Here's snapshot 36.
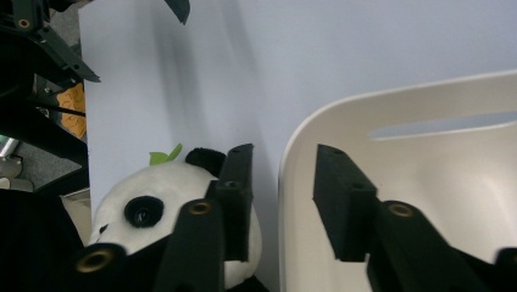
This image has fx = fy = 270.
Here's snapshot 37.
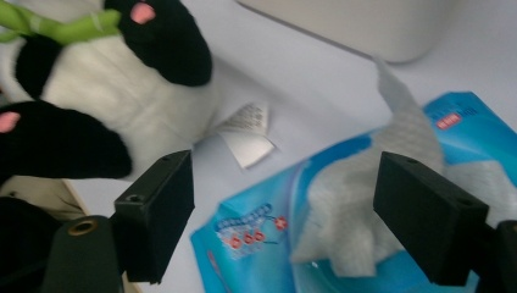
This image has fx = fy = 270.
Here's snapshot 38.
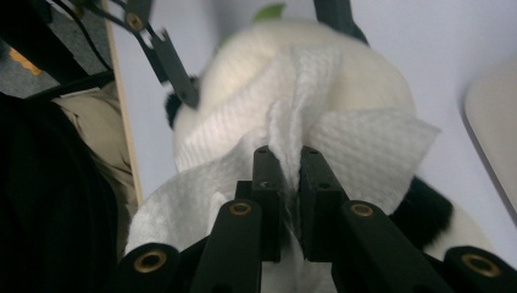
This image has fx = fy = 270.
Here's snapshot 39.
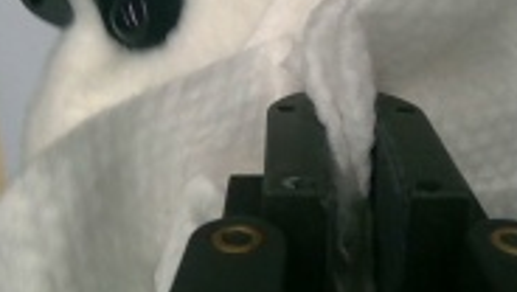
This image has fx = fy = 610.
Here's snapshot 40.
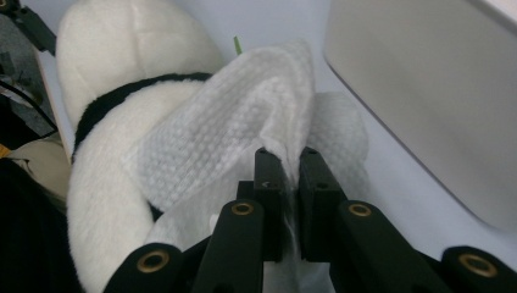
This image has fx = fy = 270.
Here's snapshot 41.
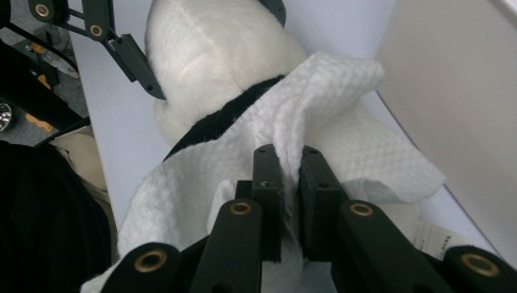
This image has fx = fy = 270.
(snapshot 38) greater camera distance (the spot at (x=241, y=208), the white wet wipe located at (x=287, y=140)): white wet wipe located at (x=287, y=140)
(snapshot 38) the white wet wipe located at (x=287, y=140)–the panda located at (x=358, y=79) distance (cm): 4.3
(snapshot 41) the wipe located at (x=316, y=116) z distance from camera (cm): 12.2
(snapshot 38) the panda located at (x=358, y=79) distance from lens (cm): 11.5
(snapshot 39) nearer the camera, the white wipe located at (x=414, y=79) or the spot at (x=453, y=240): spot at (x=453, y=240)
